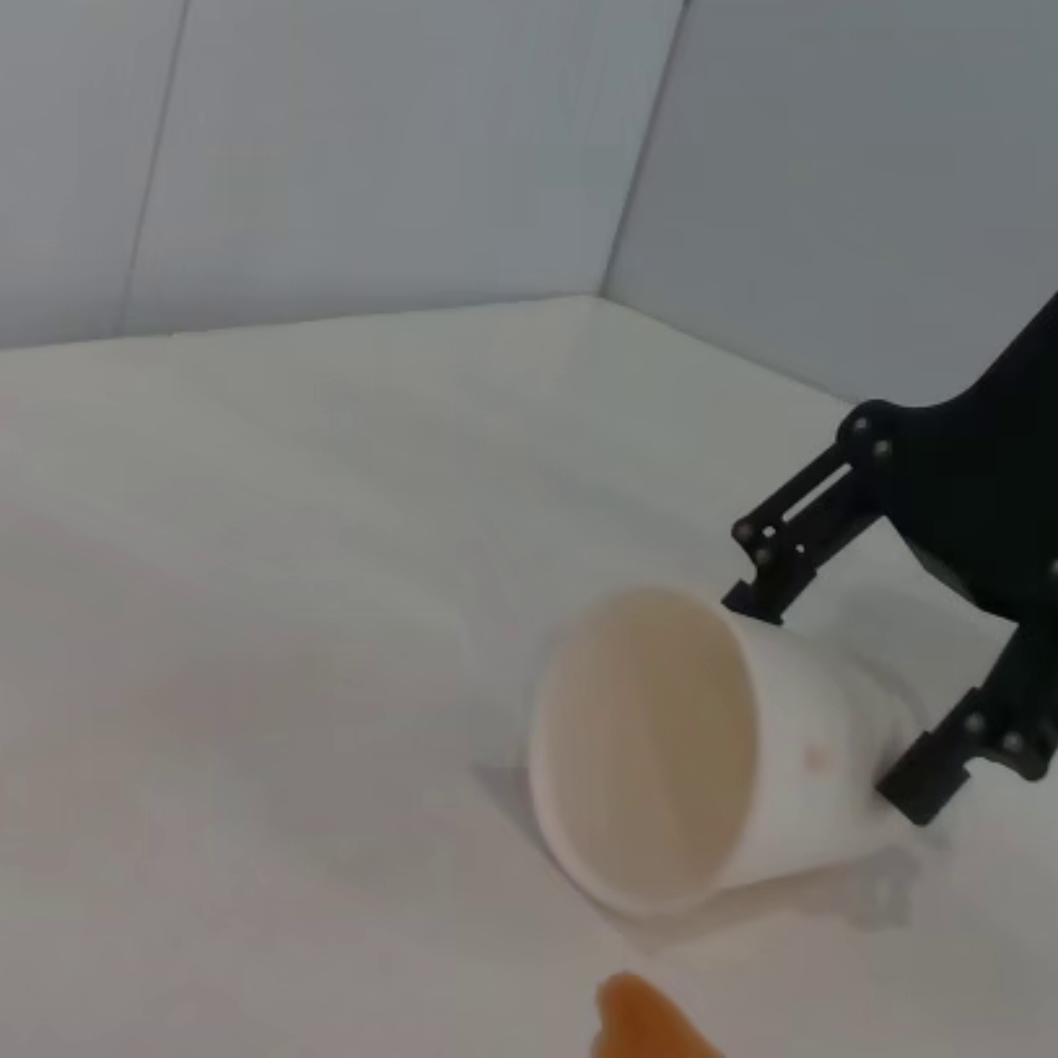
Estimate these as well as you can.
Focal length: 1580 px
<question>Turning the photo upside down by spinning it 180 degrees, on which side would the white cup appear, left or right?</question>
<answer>left</answer>
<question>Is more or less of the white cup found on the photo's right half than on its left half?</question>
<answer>more</answer>
